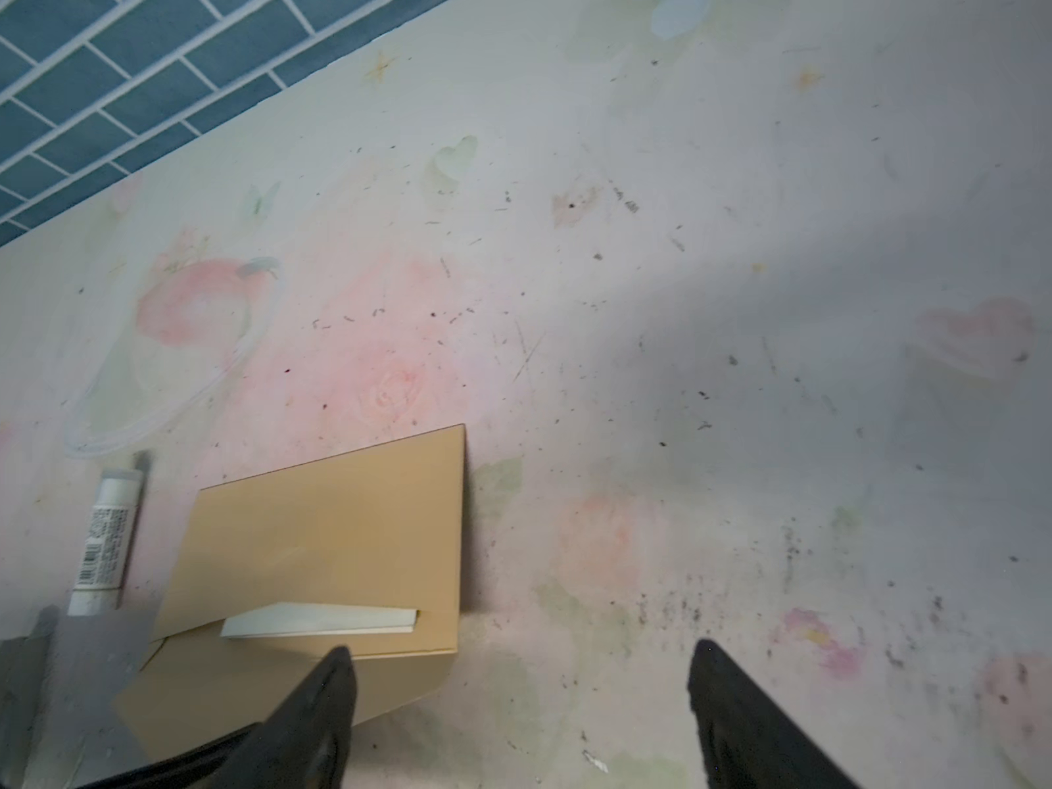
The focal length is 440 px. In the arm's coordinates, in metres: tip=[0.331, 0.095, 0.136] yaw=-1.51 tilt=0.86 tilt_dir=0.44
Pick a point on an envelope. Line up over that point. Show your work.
Envelope: at (341, 530)
Where the gripper would land: (619, 613)
Offset right in the picture: about -0.159 m
Offset up in the picture: about 0.039 m
Picture right, in the arm's axes = (cos(yaw), sin(yaw)) = (cos(-1.51), sin(-1.51)) = (0.061, -0.998)
Picture up, in the arm's axes = (-sin(yaw), cos(yaw)) = (0.998, 0.061)
Move = offset right * picture right + offset up * picture up = -0.159 * (0.061, -0.998) + 0.039 * (0.998, 0.061) = (0.029, 0.161) m
Goal = tip + move = (0.331, 0.095) + (0.029, 0.161) = (0.360, 0.256) m
Length of the move = sqrt(0.029^2 + 0.161^2) = 0.164 m
Lined up to begin with (within 0.02 m)? 0.164 >= 0.02, so no
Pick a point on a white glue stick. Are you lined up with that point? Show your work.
White glue stick: at (100, 579)
Where the gripper would land: (619, 613)
Offset right in the picture: about -0.363 m
Offset up in the picture: about 0.013 m
Picture right, in the arm's axes = (cos(yaw), sin(yaw)) = (cos(-1.51), sin(-1.51)) = (0.061, -0.998)
Picture up, in the arm's axes = (-sin(yaw), cos(yaw)) = (0.998, 0.061)
Move = offset right * picture right + offset up * picture up = -0.363 * (0.061, -0.998) + 0.013 * (0.998, 0.061) = (-0.009, 0.363) m
Goal = tip + move = (0.331, 0.095) + (-0.009, 0.363) = (0.322, 0.458) m
Length of the move = sqrt((-0.009)^2 + 0.363^2) = 0.363 m
Lined up (within 0.02 m)? 0.363 >= 0.02, so no
